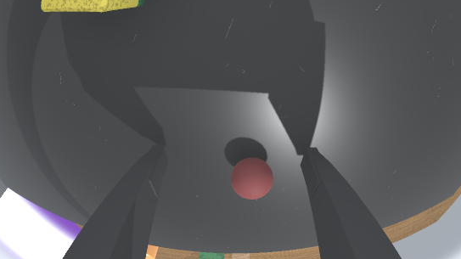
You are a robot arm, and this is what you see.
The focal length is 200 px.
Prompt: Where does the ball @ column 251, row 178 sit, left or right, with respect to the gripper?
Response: I'm going with right.

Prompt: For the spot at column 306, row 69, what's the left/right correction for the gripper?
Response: Estimate: 4.6 cm to the right.

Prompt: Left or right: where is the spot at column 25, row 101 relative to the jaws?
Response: Pretty sure it's left.

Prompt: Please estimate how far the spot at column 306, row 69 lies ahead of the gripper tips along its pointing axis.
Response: 1.0 cm ahead.

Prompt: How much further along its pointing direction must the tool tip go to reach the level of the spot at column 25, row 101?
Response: 2.5 cm from the fingertips.

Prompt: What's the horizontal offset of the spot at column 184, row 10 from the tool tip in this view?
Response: Should be 2.9 cm to the left.

